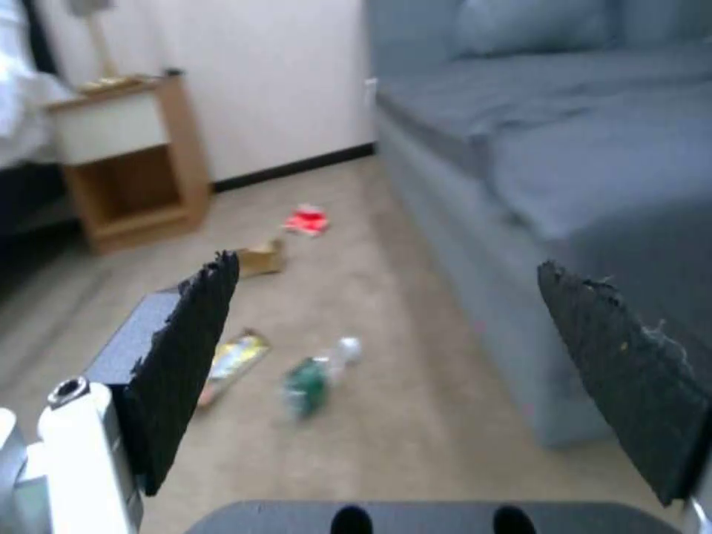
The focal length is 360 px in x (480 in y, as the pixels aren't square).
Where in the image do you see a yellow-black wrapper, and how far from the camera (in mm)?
[234,360], 787 mm

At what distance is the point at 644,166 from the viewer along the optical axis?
352 millimetres

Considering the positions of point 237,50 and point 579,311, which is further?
point 237,50

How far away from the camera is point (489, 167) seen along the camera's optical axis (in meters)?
0.507

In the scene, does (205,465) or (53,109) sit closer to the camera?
(205,465)

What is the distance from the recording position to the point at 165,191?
1684 millimetres

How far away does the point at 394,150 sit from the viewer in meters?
1.222

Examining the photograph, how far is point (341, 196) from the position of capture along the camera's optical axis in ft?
4.821

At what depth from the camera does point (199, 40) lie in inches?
63.04

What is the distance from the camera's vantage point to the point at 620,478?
18.70 inches

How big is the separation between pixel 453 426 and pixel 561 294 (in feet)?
1.680

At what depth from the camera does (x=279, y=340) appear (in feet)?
2.725

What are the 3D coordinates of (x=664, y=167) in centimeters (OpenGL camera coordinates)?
(29.5, 7.4, -34.4)

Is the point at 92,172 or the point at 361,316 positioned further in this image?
the point at 92,172

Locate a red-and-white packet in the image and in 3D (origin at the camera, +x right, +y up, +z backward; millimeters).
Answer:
[307, 220], at (-173, 127, -1269)

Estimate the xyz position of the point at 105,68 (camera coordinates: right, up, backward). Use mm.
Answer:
(-955, 573, -1362)

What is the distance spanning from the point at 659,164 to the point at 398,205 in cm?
96.8

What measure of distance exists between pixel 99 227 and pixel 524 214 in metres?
1.608

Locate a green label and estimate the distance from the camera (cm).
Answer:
[315,375], 63.6 cm

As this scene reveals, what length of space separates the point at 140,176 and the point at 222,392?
127.6 cm
